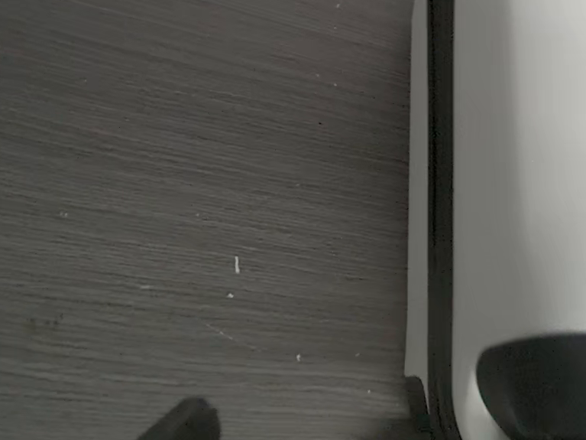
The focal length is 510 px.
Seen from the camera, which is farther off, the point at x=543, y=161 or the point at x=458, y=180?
The point at x=458, y=180.
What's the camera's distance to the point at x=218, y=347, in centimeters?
About 35.2 cm.
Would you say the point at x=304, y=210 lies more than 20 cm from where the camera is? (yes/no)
Yes.
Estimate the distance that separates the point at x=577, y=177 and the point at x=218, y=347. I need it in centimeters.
About 24.4 cm.
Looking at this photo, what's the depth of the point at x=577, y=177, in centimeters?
About 17.4 cm.
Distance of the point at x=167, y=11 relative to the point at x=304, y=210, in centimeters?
About 18.0 cm.
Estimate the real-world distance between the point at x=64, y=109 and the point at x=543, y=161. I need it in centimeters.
About 32.1 cm.
